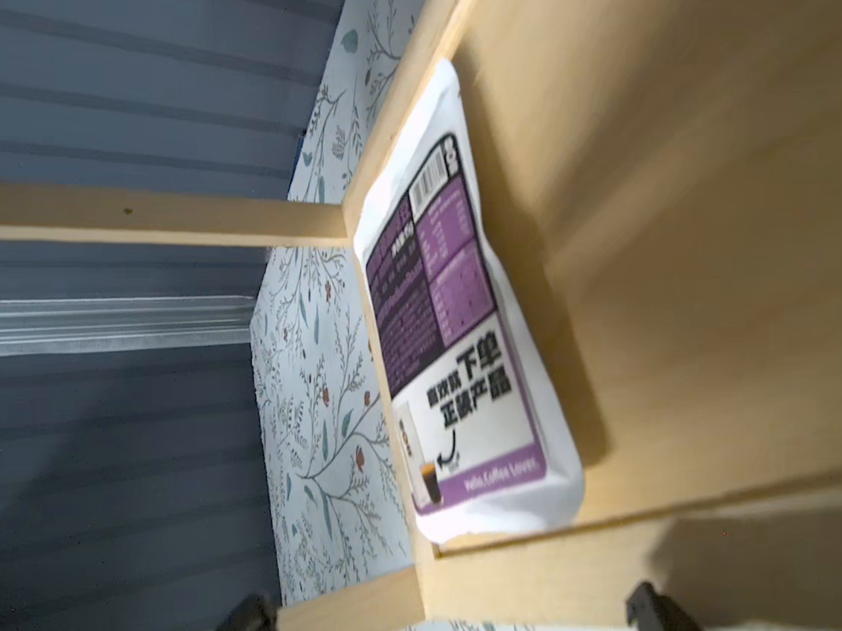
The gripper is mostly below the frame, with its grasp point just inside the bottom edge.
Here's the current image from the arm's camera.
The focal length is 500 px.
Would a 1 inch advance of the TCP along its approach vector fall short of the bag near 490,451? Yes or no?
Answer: yes
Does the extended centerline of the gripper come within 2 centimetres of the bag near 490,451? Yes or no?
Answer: yes
